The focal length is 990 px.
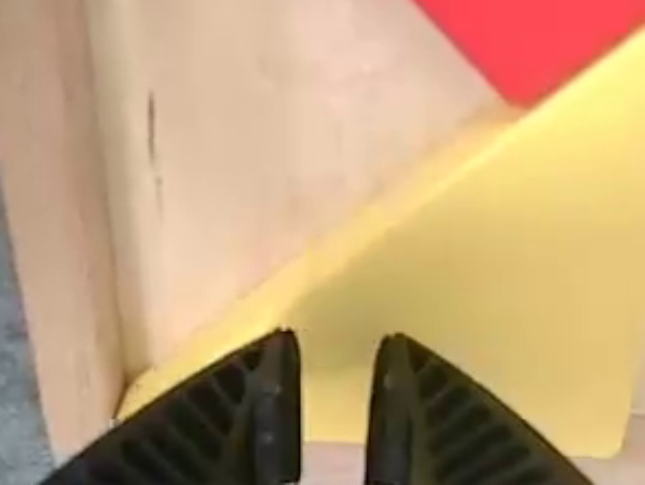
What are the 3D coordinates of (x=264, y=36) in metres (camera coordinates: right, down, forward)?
(-0.007, -0.025, 0.121)

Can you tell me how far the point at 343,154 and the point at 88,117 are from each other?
3.3cm

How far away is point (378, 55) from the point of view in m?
0.122

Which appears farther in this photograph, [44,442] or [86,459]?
[44,442]

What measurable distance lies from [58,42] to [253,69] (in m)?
0.024

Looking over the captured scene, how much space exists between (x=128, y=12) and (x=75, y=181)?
0.024 m

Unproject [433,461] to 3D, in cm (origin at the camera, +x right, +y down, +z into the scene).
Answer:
(1.1, 2.3, 10.4)

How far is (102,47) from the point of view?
0.123 meters

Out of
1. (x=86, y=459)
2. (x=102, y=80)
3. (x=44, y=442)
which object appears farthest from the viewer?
(x=44, y=442)

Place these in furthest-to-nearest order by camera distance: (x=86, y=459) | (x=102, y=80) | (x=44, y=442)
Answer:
(x=44, y=442) → (x=102, y=80) → (x=86, y=459)

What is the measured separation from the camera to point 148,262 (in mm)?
141

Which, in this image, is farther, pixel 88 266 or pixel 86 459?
pixel 88 266

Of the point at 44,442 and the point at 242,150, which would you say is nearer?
the point at 242,150

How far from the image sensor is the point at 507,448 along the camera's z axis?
10.5 centimetres

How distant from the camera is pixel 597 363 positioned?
0.141 m

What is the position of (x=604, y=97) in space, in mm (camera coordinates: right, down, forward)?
(33, -17, 117)

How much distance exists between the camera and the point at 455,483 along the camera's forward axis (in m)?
0.100

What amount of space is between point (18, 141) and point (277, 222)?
1.39 inches

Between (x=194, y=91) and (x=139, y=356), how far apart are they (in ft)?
0.150

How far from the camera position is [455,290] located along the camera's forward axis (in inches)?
5.31

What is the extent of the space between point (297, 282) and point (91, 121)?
0.116 feet

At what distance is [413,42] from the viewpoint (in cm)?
12.1

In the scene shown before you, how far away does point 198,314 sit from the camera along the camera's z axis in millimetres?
147
